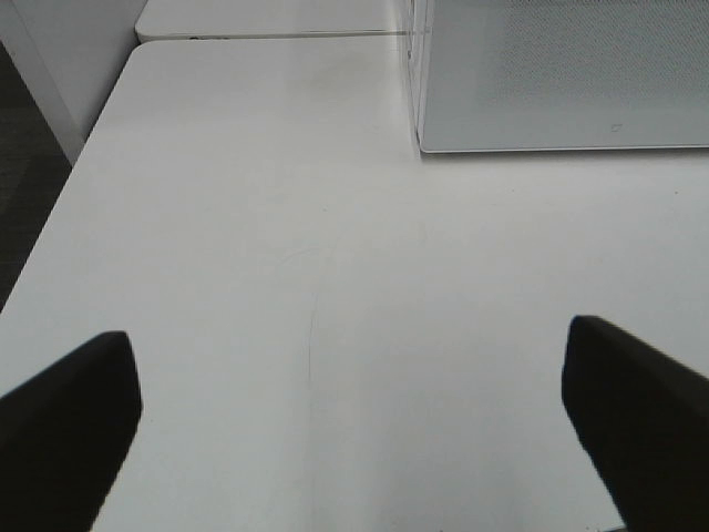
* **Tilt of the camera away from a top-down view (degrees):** 39°
